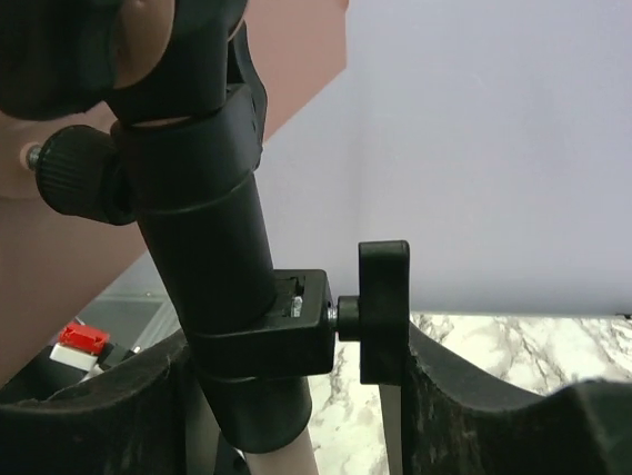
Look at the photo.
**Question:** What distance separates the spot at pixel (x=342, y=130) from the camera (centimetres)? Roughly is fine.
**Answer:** 61

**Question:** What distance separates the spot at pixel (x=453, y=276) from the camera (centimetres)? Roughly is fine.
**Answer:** 70

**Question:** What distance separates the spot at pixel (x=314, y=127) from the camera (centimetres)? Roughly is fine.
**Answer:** 61

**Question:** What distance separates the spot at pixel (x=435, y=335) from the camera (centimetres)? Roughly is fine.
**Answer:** 65

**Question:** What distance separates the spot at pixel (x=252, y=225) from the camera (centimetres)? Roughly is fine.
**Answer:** 9

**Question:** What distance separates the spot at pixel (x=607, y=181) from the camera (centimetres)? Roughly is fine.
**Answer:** 58

